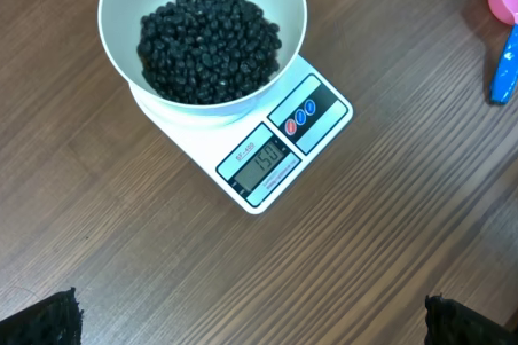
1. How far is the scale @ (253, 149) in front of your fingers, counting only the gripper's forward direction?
Around 26.8 cm to go.
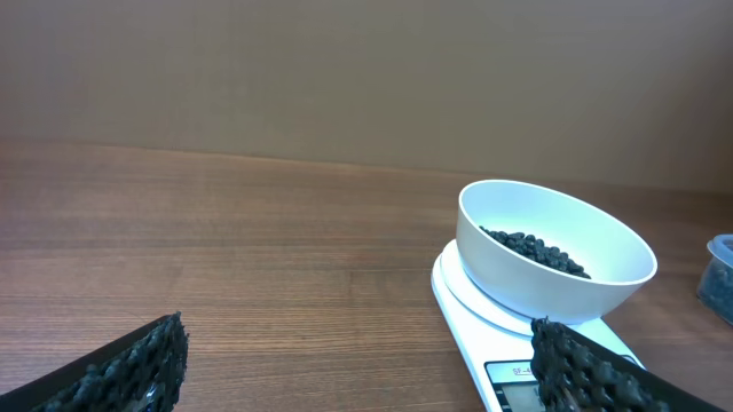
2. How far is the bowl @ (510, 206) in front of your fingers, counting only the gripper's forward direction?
Around 29.5 cm to go.
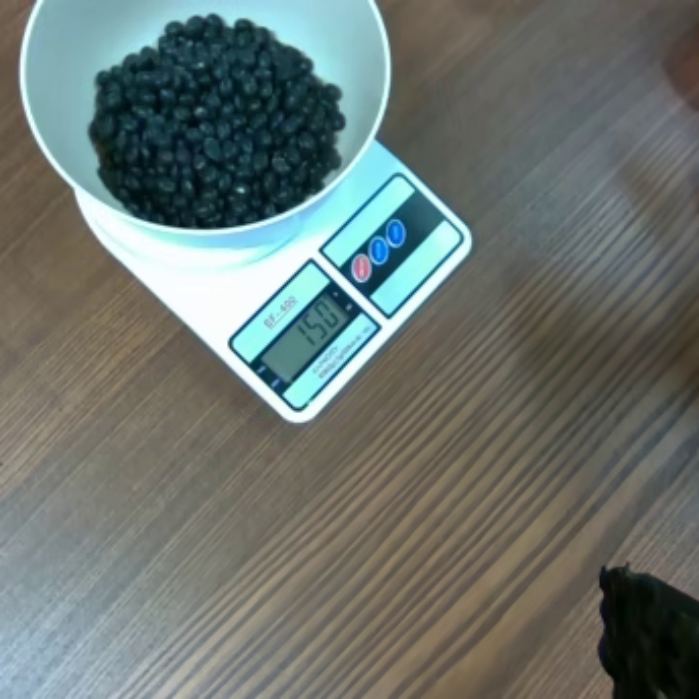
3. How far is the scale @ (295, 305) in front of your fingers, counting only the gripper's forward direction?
Around 26.9 cm to go.
